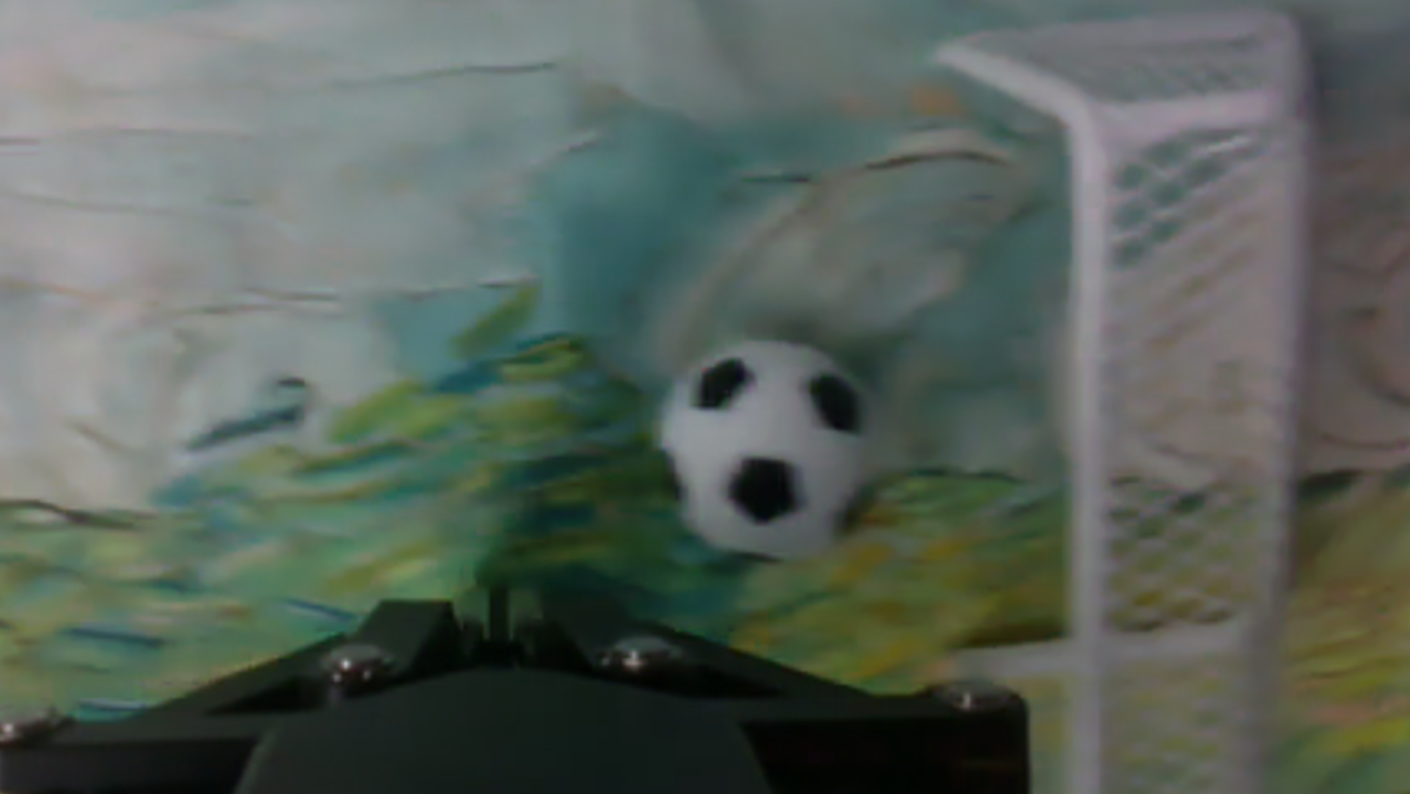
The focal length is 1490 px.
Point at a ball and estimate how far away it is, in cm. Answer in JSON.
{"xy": [762, 448], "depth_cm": 22.2}
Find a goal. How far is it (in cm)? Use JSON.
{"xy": [1179, 342], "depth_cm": 25.2}
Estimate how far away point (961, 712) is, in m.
0.121
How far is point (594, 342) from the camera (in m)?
0.248
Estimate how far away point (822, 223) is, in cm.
24.5
